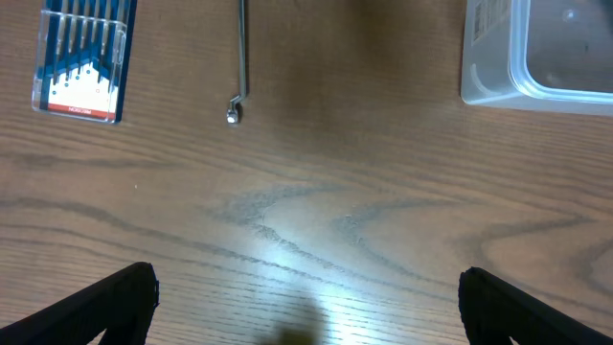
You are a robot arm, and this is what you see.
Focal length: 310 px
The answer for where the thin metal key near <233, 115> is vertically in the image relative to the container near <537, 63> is down.
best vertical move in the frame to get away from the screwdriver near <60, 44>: down
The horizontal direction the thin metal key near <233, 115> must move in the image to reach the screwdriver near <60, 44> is left.
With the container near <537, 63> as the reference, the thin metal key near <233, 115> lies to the left in the picture.
